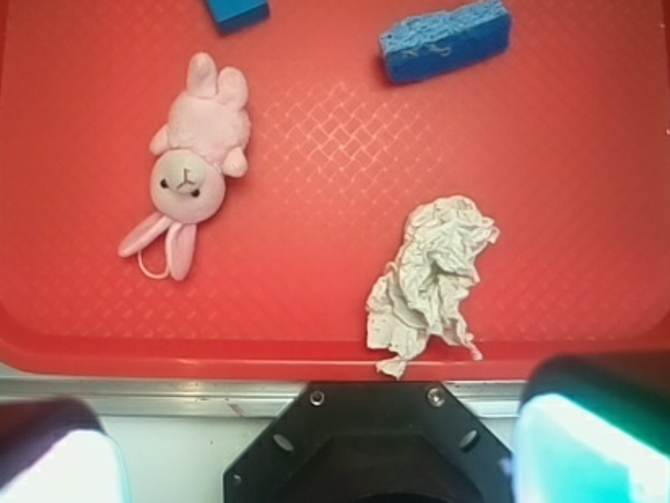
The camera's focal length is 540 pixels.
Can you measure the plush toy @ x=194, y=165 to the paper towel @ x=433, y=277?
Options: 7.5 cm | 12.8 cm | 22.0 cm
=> 12.8 cm
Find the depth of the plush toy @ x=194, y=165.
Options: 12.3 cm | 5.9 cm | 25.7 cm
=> 25.7 cm
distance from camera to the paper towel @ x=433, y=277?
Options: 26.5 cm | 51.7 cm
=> 26.5 cm
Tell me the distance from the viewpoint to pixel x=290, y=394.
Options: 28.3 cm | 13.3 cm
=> 28.3 cm
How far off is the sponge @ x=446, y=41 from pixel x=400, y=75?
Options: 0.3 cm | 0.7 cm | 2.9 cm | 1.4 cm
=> 2.9 cm
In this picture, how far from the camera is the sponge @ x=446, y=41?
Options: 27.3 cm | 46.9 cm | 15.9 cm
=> 27.3 cm
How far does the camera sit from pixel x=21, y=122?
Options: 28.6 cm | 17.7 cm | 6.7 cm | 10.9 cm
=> 28.6 cm
